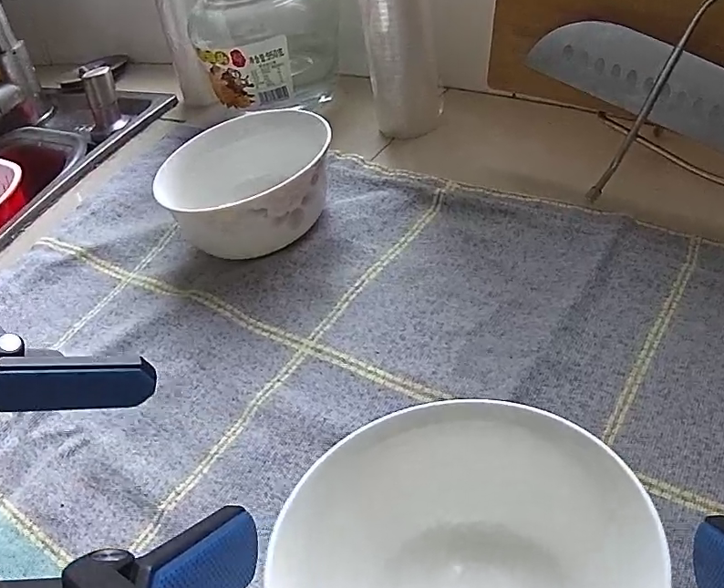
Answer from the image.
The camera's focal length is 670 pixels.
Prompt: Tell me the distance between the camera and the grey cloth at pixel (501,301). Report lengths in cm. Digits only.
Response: 33.8

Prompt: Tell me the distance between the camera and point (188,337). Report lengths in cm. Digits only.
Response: 35.9

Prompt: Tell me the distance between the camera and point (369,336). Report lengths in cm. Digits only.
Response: 33.8

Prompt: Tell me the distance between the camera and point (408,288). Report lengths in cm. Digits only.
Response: 35.9

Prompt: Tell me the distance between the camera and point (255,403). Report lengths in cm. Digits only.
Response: 31.8

